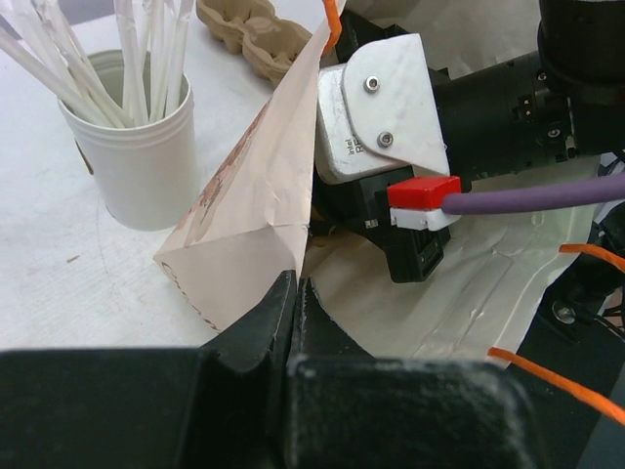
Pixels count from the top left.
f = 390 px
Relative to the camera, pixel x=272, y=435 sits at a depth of 6 centimeters.
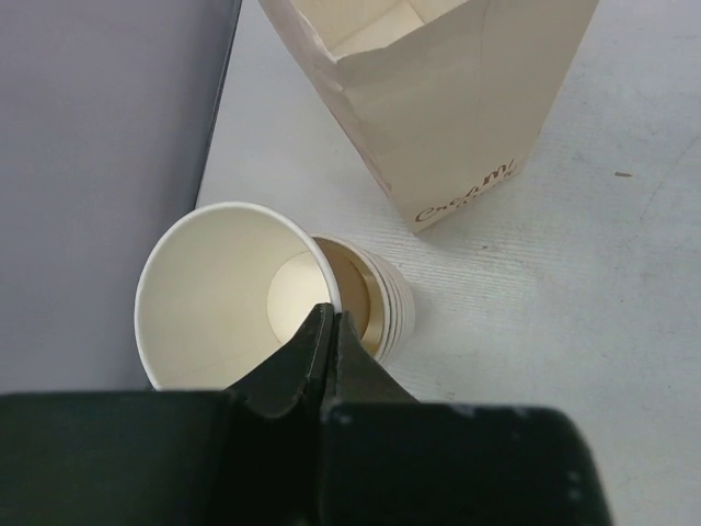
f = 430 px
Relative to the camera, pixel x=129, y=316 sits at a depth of 44 centimeters.
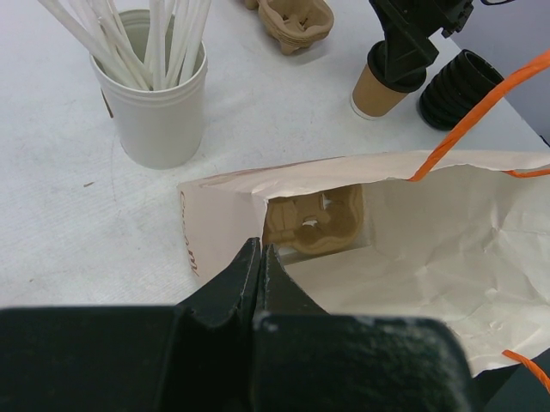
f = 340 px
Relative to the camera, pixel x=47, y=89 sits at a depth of 44 centimeters.
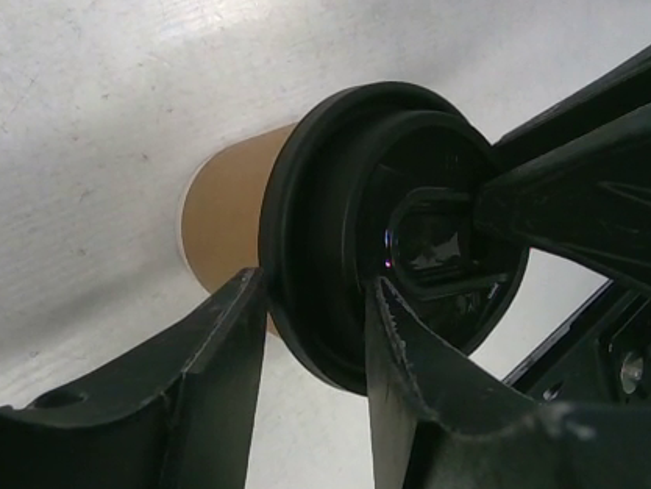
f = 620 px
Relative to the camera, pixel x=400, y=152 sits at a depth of 16 centimeters.
